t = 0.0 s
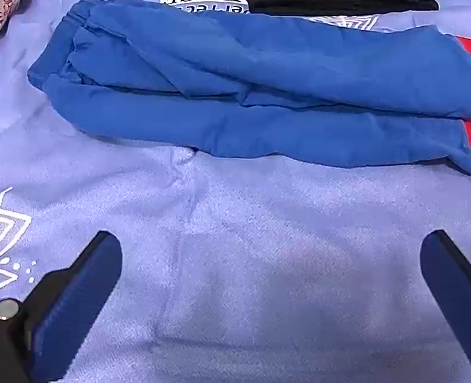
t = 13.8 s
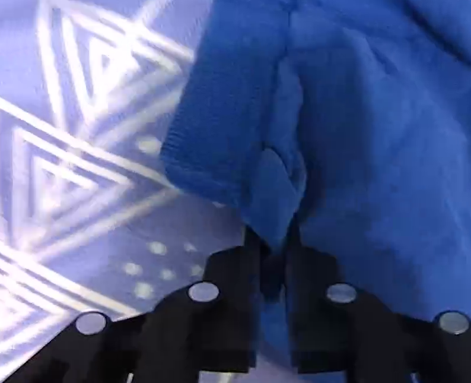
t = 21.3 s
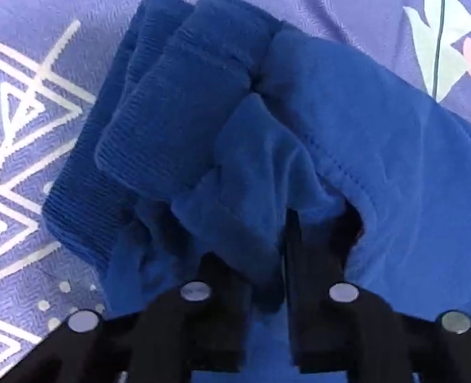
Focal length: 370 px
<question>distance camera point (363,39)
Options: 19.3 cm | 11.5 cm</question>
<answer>19.3 cm</answer>
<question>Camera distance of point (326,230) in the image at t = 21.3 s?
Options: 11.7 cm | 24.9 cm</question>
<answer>11.7 cm</answer>
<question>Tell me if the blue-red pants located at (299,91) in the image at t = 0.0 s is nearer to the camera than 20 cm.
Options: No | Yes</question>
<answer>No</answer>
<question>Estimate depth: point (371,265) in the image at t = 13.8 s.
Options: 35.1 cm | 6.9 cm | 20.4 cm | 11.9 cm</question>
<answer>11.9 cm</answer>
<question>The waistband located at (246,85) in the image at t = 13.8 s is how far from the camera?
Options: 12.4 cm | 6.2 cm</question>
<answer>12.4 cm</answer>
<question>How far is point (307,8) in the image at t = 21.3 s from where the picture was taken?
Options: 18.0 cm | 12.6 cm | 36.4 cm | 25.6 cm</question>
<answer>18.0 cm</answer>
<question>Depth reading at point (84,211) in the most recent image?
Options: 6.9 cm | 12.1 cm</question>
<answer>12.1 cm</answer>
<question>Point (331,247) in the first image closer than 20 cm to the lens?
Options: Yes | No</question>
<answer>No</answer>
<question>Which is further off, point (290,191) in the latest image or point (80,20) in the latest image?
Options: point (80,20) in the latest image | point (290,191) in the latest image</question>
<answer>point (80,20) in the latest image</answer>
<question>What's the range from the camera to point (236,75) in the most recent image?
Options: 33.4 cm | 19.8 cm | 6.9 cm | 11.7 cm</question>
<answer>11.7 cm</answer>
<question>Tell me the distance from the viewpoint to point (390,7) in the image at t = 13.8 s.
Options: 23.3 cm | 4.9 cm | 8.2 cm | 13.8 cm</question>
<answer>13.8 cm</answer>
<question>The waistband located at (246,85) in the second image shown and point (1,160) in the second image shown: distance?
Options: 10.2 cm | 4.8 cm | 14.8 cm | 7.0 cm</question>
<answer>10.2 cm</answer>
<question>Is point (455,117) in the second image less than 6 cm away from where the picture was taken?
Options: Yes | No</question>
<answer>No</answer>
